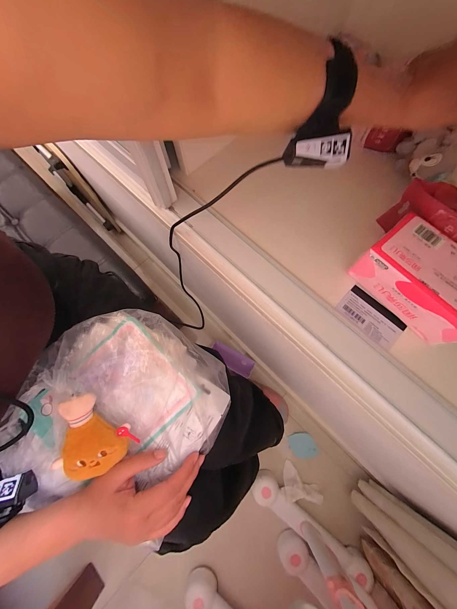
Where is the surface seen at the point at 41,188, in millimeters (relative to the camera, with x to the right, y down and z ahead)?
(-535, -332, 616)

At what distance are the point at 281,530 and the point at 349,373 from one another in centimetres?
74.5

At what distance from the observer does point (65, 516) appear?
25.5 centimetres

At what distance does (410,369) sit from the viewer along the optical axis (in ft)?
0.916

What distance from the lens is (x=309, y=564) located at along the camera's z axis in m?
0.648

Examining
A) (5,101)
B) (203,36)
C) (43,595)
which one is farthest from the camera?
(43,595)

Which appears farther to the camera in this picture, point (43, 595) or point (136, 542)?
point (43, 595)

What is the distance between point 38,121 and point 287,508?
0.953 m

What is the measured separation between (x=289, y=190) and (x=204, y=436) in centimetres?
39.8

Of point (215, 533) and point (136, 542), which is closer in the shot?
point (136, 542)

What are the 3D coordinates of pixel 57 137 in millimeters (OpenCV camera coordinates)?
(-121, -119, 154)

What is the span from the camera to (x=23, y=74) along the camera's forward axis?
11.3cm

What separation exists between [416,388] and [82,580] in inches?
38.02

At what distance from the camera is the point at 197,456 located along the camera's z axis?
0.984 feet

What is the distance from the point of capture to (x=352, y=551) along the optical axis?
0.638 m

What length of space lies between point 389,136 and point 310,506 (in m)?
0.974

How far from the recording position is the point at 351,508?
0.687 metres

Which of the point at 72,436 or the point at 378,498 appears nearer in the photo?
the point at 72,436

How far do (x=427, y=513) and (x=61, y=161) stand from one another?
52.82 inches

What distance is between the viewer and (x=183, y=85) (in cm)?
16.8

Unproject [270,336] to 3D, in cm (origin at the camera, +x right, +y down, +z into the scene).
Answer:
(14.9, 11.4, 77.0)

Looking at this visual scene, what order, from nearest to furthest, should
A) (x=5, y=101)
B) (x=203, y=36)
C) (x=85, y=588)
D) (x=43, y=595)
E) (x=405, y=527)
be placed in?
(x=5, y=101) < (x=203, y=36) < (x=405, y=527) < (x=85, y=588) < (x=43, y=595)

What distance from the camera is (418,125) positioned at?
26.4cm
